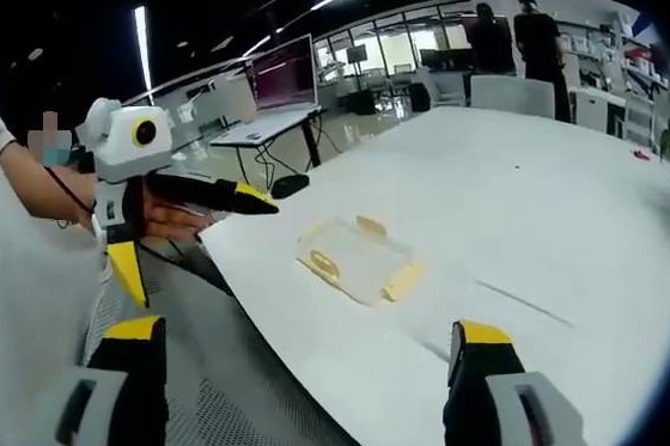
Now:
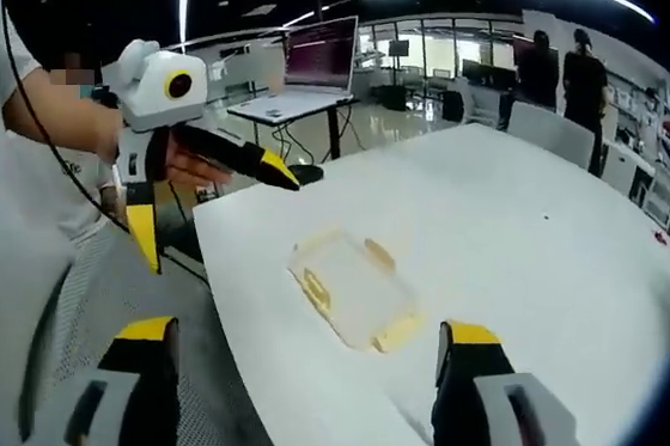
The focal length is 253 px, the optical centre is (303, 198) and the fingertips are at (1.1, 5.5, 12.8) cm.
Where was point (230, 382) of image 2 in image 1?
[270, 365]
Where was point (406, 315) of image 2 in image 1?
[406, 266]
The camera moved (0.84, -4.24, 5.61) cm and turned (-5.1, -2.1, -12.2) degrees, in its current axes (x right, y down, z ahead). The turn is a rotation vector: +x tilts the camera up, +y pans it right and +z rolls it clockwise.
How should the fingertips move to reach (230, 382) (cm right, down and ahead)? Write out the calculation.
Same point in image 1: (270, 365)
Lens distortion: too large to triangulate
Estimated depth ≈ 21.4 cm
Right of the camera ≈ -8.0 cm
Down from the camera ≈ 20.1 cm
Offset = (right, down, depth) − fingertips = (-8.0, 20.1, 21.4) − (1.1, 5.5, 12.8) = (-9.1, 14.6, 8.6) cm
Between the fingers? no
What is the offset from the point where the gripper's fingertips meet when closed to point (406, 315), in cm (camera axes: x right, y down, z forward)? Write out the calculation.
Same point in image 1: (406, 266)
Lens distortion: too large to triangulate
Estimated depth ≈ 25.3 cm
Right of the camera ≈ 11.9 cm
Down from the camera ≈ 13.6 cm
Offset = (right, down, depth) − fingertips = (11.9, 13.6, 25.3) − (1.1, 5.5, 12.8) = (10.8, 8.1, 12.5) cm
Between the fingers? no
